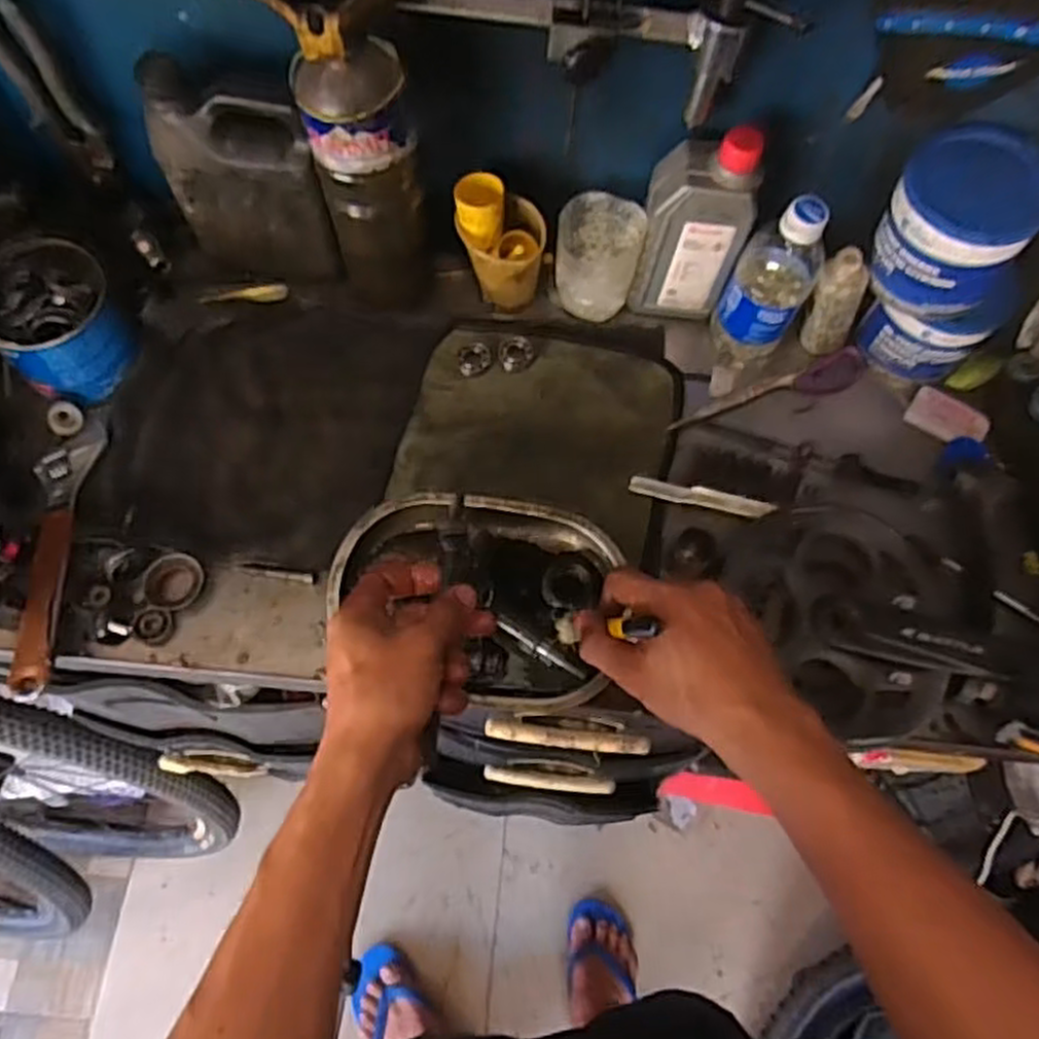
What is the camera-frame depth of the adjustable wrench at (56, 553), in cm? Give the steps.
Opposite edges: (91, 411), (21, 695)
Physical span across the view ≈ 22.3 cm
Span in pixels = √((91 - 21)² + (695 - 411)²) = 292 px
Focal length ≈ 800 px
Depth = focal length × physical span / span in pixels = 800 × 22.3 / 292 = 61.1 cm
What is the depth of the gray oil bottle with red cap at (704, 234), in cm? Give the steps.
Opposite edges: (731, 128), (697, 319)
Physical span across the view ≈ 16.2 cm
Span in pixels = √((731 - 697)² + (319 - 128)²) = 194 px
Depth = focal length × physical span / span in pixels = 800 × 16.2 / 194 = 66.8 cm
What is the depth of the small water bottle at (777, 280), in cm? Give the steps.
Opposite edges: (816, 195), (719, 363)
Physical span across the view ≈ 16.2 cm
Span in pixels = √((816 - 719)² + (363 - 195)²) = 194 px
Depth = focal length × physical span / span in pixels = 800 × 16.2 / 194 = 66.8 cm
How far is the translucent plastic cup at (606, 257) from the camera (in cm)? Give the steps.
Opposite edges: (599, 191), (599, 323)
Physical span across the view ≈ 11.6 cm
Span in pixels = 323 - 191 = 132 px
Depth = focal length × physical span / span in pixels = 800 × 11.6 / 132 = 70.3 cm
